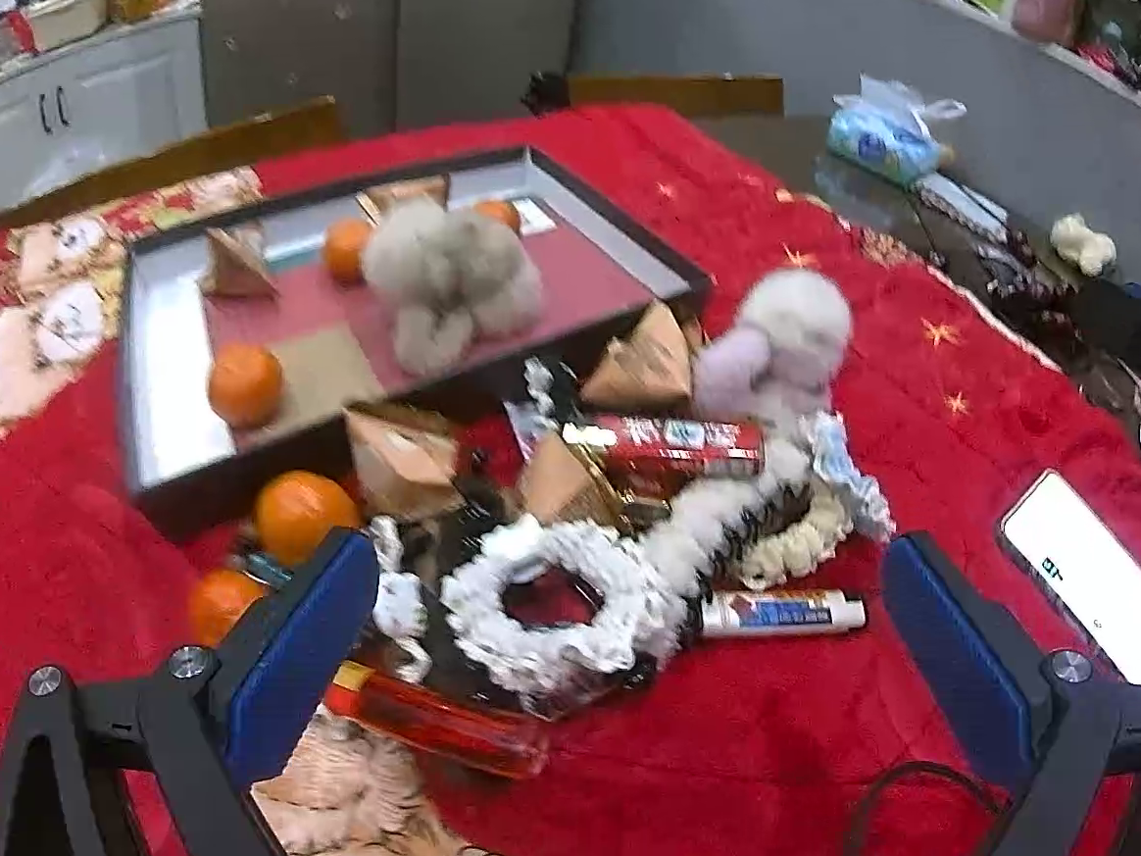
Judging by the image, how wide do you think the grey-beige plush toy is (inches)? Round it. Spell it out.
Three inches
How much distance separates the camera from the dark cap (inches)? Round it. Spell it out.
Nine inches
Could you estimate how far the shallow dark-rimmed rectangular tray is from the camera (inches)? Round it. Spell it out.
Fifteen inches
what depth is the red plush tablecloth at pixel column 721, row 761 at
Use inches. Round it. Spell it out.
Seven inches
